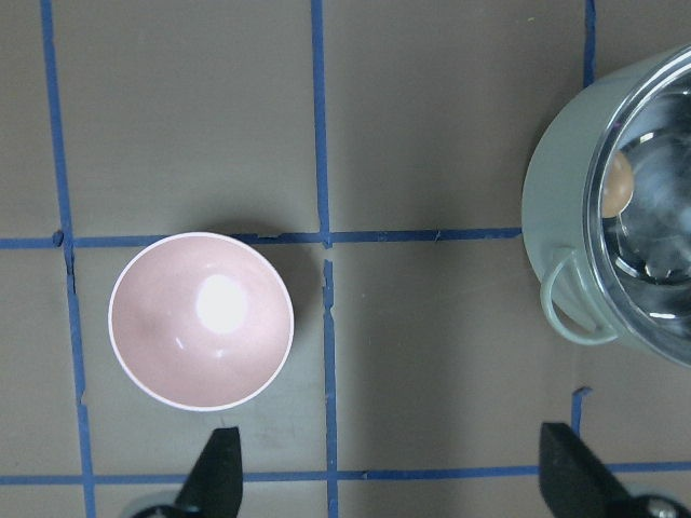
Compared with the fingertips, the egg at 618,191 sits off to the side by 21.7 centimetres right.
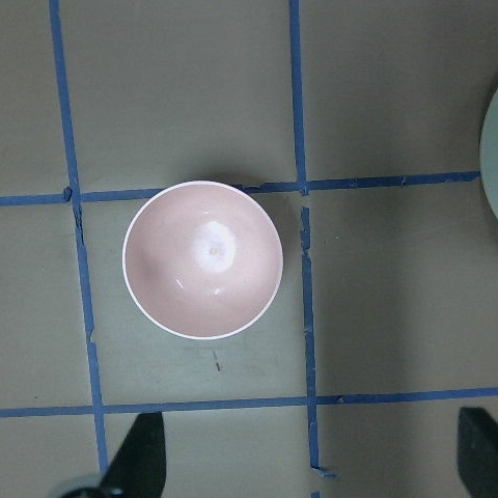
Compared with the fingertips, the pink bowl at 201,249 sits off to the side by 8.5 centimetres left.
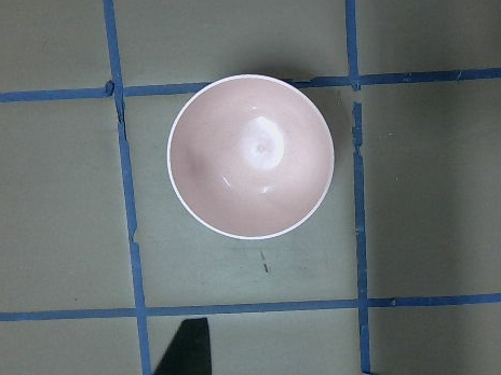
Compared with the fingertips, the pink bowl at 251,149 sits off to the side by 8.3 centimetres left.
